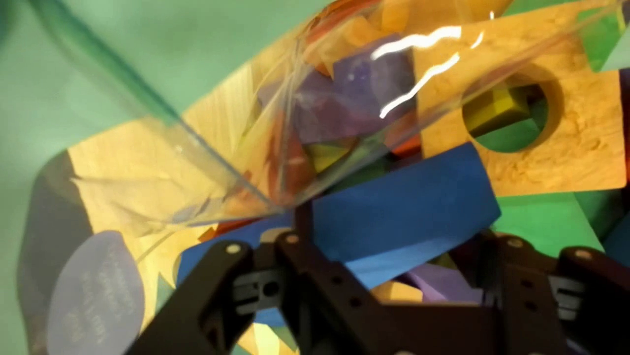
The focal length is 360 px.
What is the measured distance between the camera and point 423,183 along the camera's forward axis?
0.144 meters

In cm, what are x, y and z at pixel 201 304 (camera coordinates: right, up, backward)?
(-2.8, -3.1, -8.9)

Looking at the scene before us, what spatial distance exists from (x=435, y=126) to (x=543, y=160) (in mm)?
46

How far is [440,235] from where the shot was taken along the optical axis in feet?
0.443

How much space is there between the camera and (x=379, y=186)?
5.84 inches

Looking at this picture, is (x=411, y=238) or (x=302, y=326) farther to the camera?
(x=411, y=238)

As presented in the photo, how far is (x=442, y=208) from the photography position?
0.138 m

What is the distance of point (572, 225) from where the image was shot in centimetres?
15.8

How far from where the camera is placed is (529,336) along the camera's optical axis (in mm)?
74

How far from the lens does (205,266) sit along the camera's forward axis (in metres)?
0.105

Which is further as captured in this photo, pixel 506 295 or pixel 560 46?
pixel 560 46

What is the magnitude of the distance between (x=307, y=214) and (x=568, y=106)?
113 millimetres

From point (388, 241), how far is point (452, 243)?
23 millimetres

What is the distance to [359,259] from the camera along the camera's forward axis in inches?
5.41

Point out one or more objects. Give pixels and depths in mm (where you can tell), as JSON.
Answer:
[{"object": "blue block", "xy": [403, 212], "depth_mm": 141}, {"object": "green block", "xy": [547, 221]}]

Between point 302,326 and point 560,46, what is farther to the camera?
point 560,46

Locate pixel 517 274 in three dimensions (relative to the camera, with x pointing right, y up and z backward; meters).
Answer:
(0.054, -0.026, -0.097)

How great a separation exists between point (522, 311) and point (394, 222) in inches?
2.41
